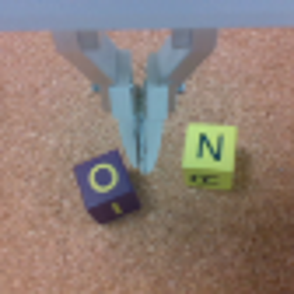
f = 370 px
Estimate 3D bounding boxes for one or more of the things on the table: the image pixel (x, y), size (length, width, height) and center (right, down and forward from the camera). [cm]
- purple letter cube: [103, 183]; [3.8, 3.5, 3.4]; [-2.8, 3.1, 26.8] cm
- yellow letter cube: [208, 152]; [4.0, 3.8, 3.4]; [4.4, 0.8, 26.8] cm

